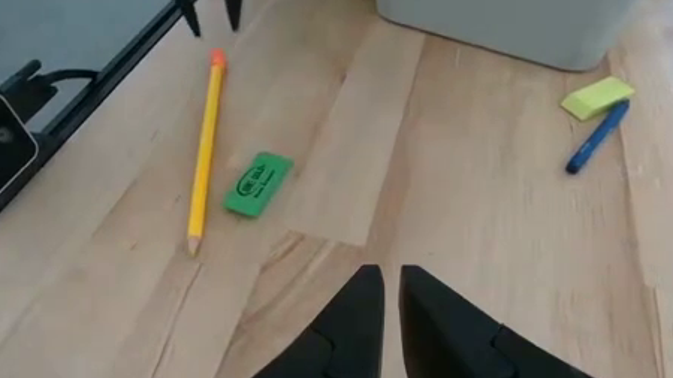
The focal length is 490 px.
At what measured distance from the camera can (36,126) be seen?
307 mm

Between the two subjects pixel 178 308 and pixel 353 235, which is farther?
pixel 353 235

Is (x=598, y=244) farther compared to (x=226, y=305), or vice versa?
(x=598, y=244)

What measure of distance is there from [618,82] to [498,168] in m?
0.125

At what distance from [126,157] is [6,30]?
2.032m

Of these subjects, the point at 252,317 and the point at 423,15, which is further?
the point at 423,15

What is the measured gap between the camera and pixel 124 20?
0.413 meters

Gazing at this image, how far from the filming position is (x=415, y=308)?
0.091 m

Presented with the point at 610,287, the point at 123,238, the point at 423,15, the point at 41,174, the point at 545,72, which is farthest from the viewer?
the point at 423,15

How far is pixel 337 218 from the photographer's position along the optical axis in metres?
0.261

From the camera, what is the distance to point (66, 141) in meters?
0.304

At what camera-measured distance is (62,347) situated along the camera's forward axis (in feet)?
0.703

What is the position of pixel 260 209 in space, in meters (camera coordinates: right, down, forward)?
(-0.041, 0.012, 0.263)

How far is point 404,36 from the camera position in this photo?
0.381 m

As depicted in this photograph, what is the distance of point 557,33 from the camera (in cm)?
33.2

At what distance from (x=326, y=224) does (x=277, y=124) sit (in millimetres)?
87

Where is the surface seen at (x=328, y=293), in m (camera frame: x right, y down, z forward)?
(-0.004, 0.050, 0.231)

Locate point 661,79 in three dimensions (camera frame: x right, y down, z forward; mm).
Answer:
(237, -79, 343)

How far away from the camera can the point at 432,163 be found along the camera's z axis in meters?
0.288

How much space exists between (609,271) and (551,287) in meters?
0.034

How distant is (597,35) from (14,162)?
1.208ft

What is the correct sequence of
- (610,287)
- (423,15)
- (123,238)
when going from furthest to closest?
(423,15) > (123,238) > (610,287)

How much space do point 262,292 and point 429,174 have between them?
119 millimetres
